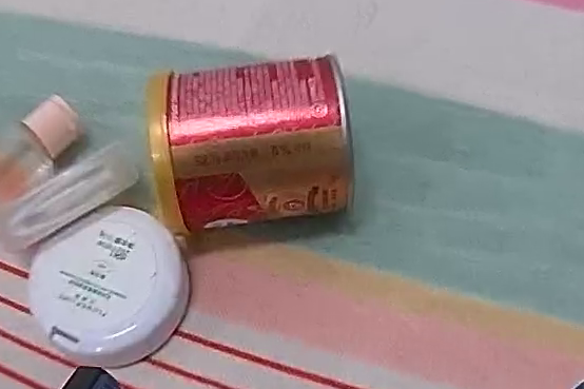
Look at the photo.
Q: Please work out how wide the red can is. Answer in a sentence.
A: The estimated width of the red can is 6.1cm.
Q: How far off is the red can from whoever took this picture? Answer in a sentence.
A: The red can lies at roughly 19.5cm from the camera.
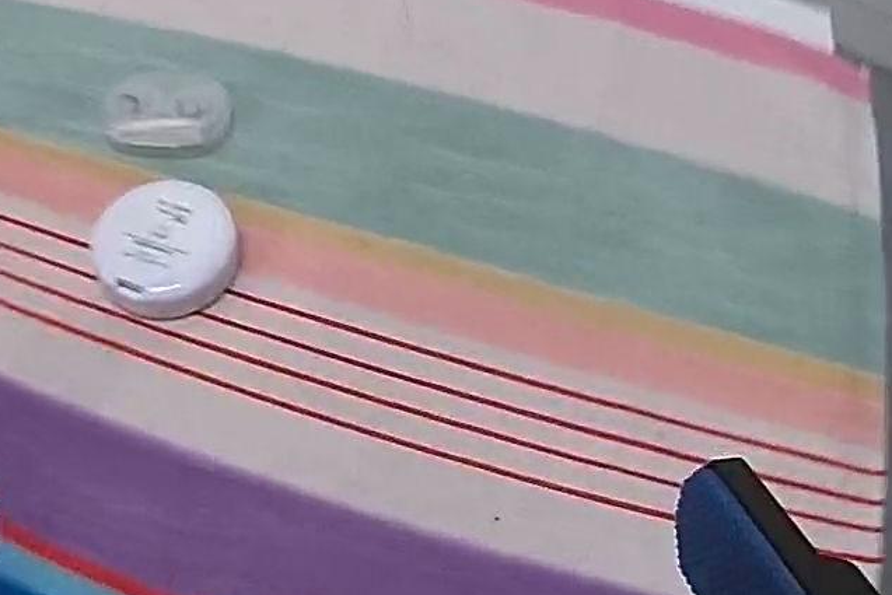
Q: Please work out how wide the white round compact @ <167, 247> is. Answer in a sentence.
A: The estimated width of the white round compact @ <167, 247> is 5.5cm.
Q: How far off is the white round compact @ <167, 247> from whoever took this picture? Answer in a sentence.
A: The white round compact @ <167, 247> lies at roughly 32.1cm from the camera.
